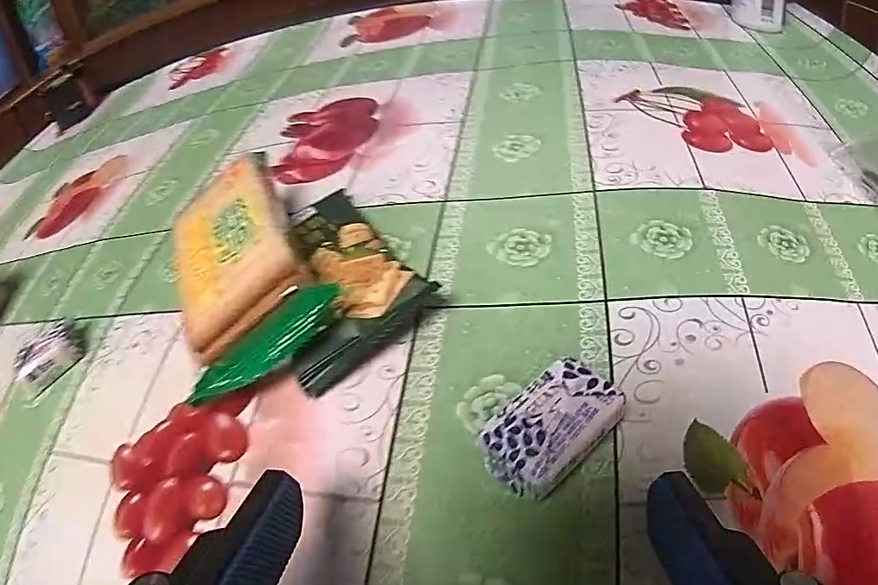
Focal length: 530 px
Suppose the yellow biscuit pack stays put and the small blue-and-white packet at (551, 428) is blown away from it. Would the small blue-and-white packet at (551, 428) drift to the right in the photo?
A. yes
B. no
A.
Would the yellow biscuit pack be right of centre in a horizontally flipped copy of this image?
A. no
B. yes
B.
